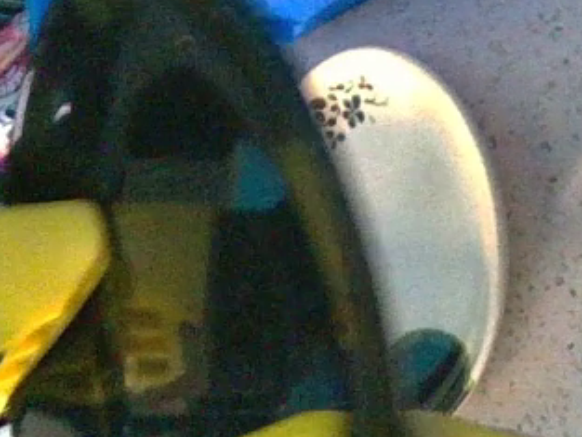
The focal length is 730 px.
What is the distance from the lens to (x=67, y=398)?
0.189m

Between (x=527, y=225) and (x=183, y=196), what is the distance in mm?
123

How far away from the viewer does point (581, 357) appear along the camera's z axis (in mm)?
213

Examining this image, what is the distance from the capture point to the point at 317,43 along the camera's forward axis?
328mm

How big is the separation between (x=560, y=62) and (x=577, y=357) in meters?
0.091

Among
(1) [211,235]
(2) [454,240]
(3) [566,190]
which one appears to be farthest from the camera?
(2) [454,240]

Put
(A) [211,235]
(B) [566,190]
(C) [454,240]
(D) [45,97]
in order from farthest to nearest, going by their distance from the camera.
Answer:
(C) [454,240]
(B) [566,190]
(D) [45,97]
(A) [211,235]

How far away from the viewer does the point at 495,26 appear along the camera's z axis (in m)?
0.239

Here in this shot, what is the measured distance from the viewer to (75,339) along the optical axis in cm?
18.6

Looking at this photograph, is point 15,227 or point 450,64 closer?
point 15,227

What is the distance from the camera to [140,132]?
159mm

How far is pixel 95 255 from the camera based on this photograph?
0.174m

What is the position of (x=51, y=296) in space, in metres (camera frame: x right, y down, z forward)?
(-0.053, 0.017, 0.170)

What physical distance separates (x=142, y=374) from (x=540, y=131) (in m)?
0.139

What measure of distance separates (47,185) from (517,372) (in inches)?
6.05

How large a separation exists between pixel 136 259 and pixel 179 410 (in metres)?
0.035

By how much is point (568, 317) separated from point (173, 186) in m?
0.129

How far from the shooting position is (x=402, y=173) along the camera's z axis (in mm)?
278

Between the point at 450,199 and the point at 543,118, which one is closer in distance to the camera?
the point at 543,118

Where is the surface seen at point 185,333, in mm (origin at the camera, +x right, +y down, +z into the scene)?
(-23, 25, 165)

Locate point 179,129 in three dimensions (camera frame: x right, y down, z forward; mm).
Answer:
(-22, -18, 148)

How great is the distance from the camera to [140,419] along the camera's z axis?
0.580 ft

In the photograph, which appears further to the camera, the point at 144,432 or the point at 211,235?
the point at 144,432
